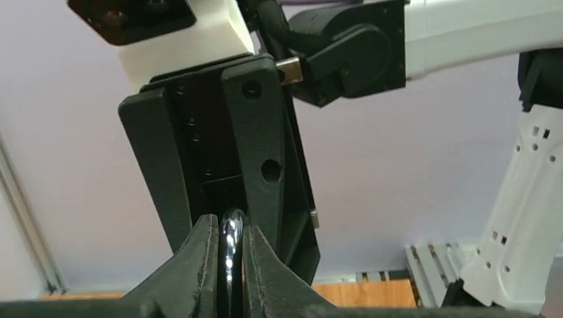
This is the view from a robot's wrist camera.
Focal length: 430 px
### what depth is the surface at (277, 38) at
The depth is 25.6 centimetres.

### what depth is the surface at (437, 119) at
The depth is 70.1 centimetres.

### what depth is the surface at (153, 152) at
The depth is 16.8 centimetres.

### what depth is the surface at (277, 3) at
The depth is 25.7 centimetres.

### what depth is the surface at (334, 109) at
The depth is 70.3 centimetres.

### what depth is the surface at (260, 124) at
The depth is 16.4 centimetres.

